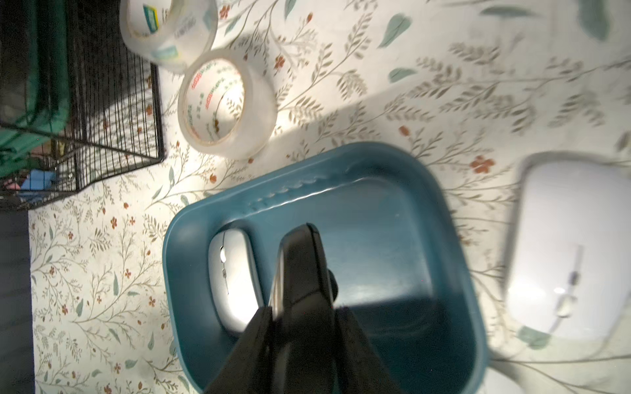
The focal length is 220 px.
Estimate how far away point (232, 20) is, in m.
0.264
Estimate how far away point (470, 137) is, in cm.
17.8
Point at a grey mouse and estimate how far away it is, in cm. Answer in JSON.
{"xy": [235, 288], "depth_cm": 22.9}
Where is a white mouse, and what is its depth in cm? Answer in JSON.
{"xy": [568, 283], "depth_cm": 14.0}
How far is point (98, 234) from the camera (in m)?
0.362
